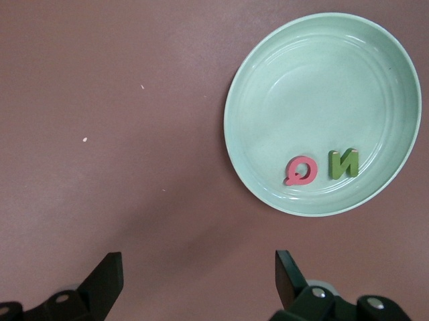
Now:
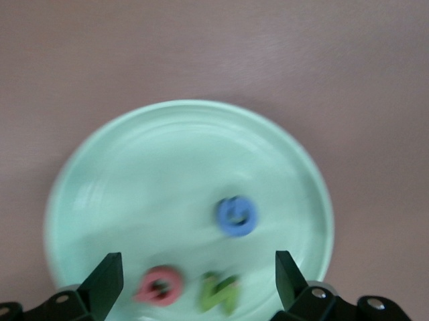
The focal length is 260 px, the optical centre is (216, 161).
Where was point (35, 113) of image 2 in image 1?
[185, 70]
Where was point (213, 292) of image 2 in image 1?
[340, 162]
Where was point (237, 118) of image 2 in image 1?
[332, 23]
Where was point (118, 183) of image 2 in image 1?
[255, 102]
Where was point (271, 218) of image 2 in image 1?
[367, 95]
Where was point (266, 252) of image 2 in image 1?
[369, 122]
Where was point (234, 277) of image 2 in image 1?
[351, 148]
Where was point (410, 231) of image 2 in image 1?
out of view
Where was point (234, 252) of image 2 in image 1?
[347, 129]
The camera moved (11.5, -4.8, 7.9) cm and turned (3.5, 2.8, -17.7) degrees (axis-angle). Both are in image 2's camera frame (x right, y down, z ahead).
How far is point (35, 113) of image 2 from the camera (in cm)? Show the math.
Match in image 1: (185, 70)
Lens distortion: small
Corrected for the turn = (185, 70) rotated by (-3.5, -2.8, 17.7) degrees = (199, 80)
Parallax in x = 199 - 35 = 164 px
Pixels from centre = 199 - 216 = -17 px
Depth = (focal length * move right - pixels from centre * move ahead) / parallax = (260 * 11.5 - (-17) * 7.9) / 164 = (2990 - (-134.3)) / 164 = 3124.3 / 164 = 19.1 cm
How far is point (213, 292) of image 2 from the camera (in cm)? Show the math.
Match in image 1: (340, 162)
Lens distortion: small
Corrected for the turn = (340, 162) rotated by (-3.5, -2.8, 17.7) degrees = (317, 213)
Parallax in x = 317 - 213 = 104 px
Pixels from centre = 317 - 216 = 101 px
Depth = (focal length * move right - pixels from centre * move ahead) / parallax = (260 * 11.5 - 101 * 7.9) / 104 = (2990 - 797.9) / 104 = 2192.1 / 104 = 21.1 cm
